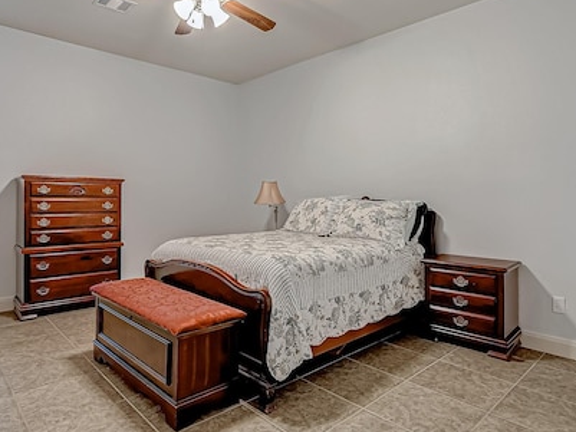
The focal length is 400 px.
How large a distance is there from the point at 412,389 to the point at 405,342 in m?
0.82

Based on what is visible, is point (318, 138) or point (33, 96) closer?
point (33, 96)

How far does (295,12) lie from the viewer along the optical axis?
3464 mm

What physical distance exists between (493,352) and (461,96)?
2.06 m

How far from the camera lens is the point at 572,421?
2308 millimetres

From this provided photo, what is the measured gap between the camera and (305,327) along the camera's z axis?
240 cm

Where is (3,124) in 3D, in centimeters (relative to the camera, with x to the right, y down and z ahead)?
(-276, -89, 354)

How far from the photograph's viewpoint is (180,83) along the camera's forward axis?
16.3ft

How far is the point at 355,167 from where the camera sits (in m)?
4.37

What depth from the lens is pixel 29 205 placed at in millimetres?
3384

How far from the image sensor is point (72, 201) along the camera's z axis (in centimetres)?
365

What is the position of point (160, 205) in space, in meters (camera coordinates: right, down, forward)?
(-1.62, -0.13, 4.88)

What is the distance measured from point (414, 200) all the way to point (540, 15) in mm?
1709

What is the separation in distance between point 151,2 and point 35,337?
9.46 ft

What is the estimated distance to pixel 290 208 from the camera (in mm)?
5111

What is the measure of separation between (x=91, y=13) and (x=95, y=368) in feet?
9.63

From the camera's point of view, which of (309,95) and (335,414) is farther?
(309,95)

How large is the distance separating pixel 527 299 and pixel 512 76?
5.69 ft

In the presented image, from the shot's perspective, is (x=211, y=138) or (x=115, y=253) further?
(x=211, y=138)

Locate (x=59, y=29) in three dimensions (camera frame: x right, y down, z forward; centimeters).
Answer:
(-223, -182, 358)

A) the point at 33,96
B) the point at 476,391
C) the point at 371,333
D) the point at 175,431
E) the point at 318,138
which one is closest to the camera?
the point at 175,431

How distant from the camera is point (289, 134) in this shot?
16.5ft

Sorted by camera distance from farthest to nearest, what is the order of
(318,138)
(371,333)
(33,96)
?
(318,138)
(33,96)
(371,333)
